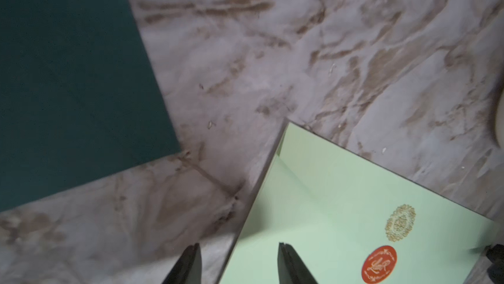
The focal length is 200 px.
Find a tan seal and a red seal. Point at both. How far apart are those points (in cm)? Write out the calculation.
Tan seal: pixel (400, 223), depth ≈ 13.8 cm
Red seal: pixel (378, 266), depth ≈ 14.3 cm
Difference in the image plane ≈ 3.3 cm
Depth difference = 14.3 - 13.8 = 0.5 cm
Straight-line distance = √(difference in the image plane² + depth difference²) = √(3.3² + 0.5²) = 3.3 cm
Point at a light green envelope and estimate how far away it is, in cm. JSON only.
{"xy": [328, 200], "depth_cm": 11.8}
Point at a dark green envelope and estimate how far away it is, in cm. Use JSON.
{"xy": [66, 116], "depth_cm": 7.5}
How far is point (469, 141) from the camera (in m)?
0.14
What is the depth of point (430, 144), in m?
0.13
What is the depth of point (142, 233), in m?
0.10
